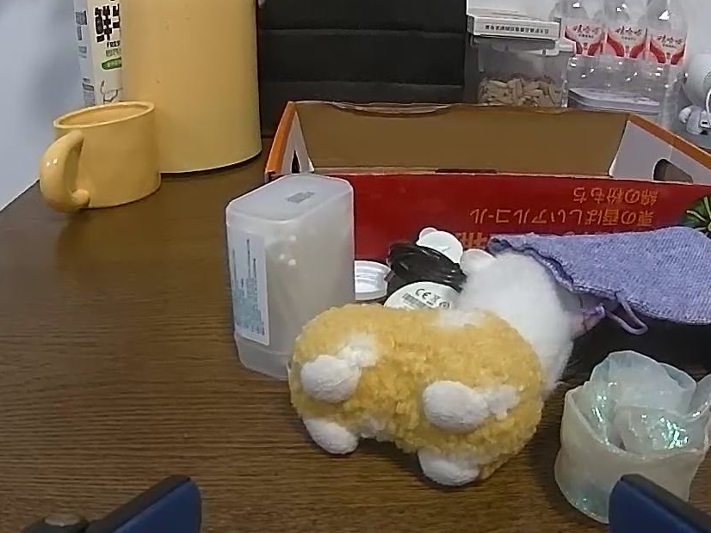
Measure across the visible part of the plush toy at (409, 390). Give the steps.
True size ≈ 12.3 cm
Endpoints: (310, 433), (580, 319)
Size in pixels = √((580 − 310)² + (433 − 319)²) = 293 px
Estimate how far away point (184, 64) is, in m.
0.54
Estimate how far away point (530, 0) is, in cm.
76.6
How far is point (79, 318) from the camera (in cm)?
35.1
